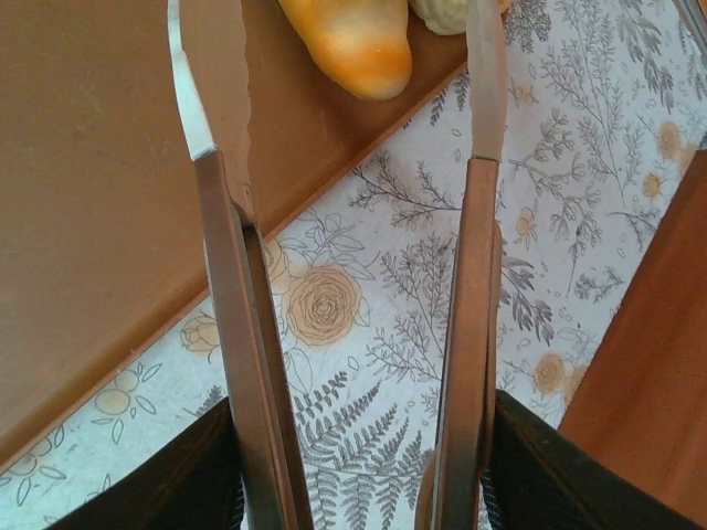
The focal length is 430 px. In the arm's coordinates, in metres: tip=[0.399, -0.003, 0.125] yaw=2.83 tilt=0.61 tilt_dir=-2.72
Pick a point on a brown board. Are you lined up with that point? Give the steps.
Brown board: at (102, 262)
Where the gripper would land, going straight down: (364, 413)
Error right in the picture ≈ -0.056 m
Error up in the picture ≈ 0.031 m
Picture right, in the arm's axes = (cos(yaw), sin(yaw)) = (cos(2.83), sin(2.83)) = (-0.952, 0.307)
Picture up, in the arm's axes = (-sin(yaw), cos(yaw)) = (-0.307, -0.952)
Move = error right × picture right + error up × picture up = -0.056 × (-0.952, 0.307) + 0.031 × (-0.307, -0.952) = (0.044, -0.047) m
Goal = tip + move = (0.399, -0.003) + (0.044, -0.047) = (0.443, -0.050) m
Distance to move = √(0.044² + (-0.047)²) = 0.064 m
Lined up (within 0.02 m)? 0.064 ≥ 0.02, so no
